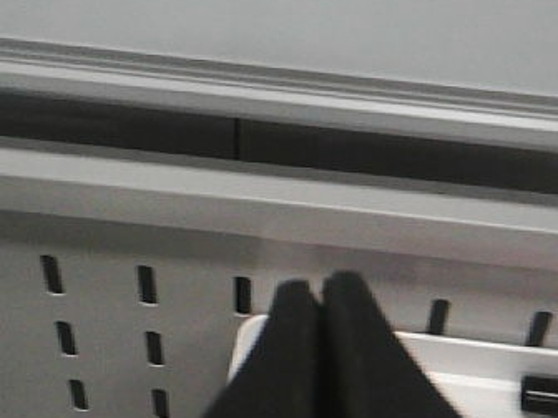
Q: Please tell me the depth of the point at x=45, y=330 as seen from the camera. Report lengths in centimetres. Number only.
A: 37.7
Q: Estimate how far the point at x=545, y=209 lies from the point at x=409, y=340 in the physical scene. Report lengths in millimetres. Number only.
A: 89
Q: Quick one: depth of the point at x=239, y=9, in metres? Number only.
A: 0.242
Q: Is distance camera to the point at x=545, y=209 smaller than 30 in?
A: yes
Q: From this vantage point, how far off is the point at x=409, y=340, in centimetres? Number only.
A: 34.3
